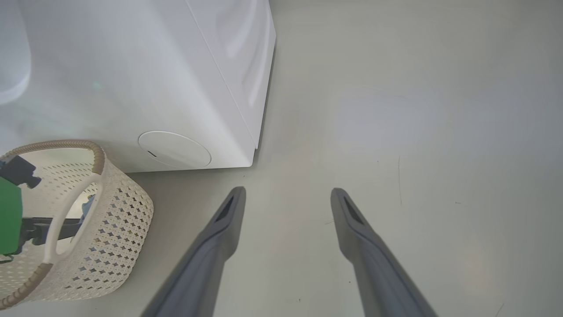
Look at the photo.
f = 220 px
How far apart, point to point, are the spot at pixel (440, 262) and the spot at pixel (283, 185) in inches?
8.9 inches

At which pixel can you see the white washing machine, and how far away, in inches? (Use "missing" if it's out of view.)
(132, 66), 8.0 inches

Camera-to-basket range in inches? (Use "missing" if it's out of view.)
11.7 inches

